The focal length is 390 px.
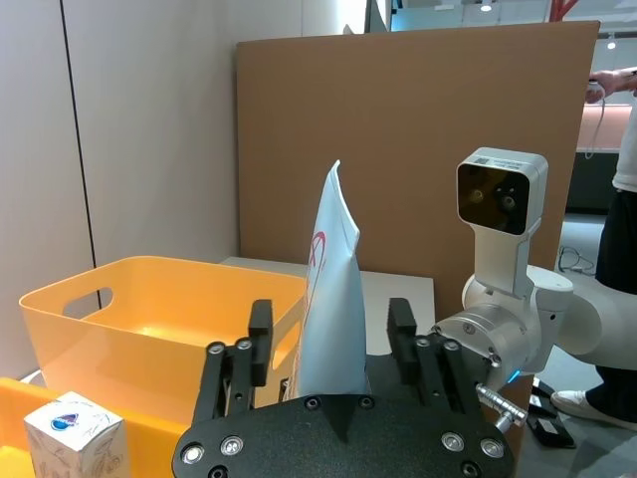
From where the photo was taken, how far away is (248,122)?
3.023 feet

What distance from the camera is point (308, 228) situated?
0.943 m

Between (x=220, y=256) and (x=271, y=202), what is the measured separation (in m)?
0.179

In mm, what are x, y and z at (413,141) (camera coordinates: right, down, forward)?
(200, -206, 816)

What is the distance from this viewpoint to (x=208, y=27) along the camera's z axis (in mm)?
792

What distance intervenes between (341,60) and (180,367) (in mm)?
696

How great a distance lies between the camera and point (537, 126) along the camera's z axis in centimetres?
73.4

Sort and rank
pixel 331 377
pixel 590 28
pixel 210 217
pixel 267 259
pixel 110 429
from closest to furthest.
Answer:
pixel 331 377
pixel 110 429
pixel 590 28
pixel 210 217
pixel 267 259

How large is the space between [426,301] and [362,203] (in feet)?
0.843

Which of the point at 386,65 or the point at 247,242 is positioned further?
the point at 247,242

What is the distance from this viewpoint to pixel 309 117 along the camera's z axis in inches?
34.33

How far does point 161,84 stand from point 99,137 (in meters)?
0.174

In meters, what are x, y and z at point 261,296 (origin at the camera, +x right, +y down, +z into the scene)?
(-0.080, 0.079, 0.555)

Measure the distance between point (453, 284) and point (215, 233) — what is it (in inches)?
21.73

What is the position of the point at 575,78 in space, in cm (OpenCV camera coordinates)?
(46.3, -29.1, 69.5)

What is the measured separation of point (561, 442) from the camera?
1.251 meters

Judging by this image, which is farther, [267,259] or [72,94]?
[267,259]

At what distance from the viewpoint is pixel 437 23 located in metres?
3.841

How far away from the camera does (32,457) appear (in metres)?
0.274

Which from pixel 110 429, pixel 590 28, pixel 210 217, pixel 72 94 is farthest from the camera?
pixel 210 217

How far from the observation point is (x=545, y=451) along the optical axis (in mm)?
1232

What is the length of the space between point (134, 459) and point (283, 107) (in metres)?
0.744
